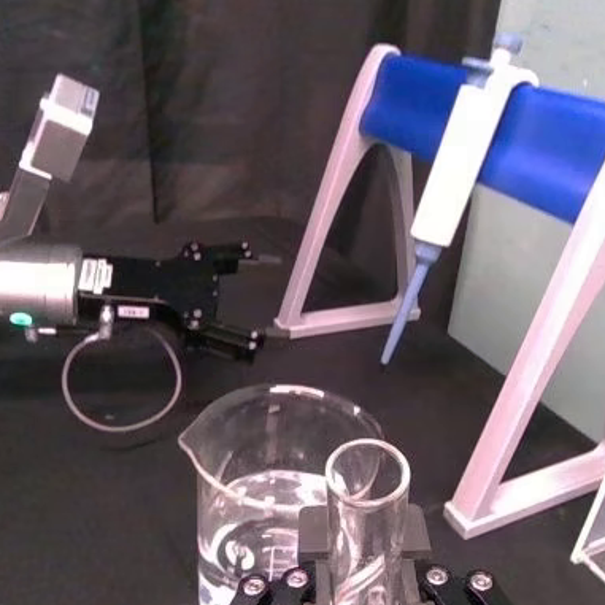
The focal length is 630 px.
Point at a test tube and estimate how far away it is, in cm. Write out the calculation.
Pixel: (366, 558)
Endpoints: (329, 545), (400, 545)
Apparent size = 400 - 329 = 71 px
True size ~ 1.6 cm
Depth = focal length * true size / apparent size = 630 * 1.6 / 71 = 14.2 cm
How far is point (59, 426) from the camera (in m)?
0.475
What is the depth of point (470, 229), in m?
1.010
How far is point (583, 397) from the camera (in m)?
0.877
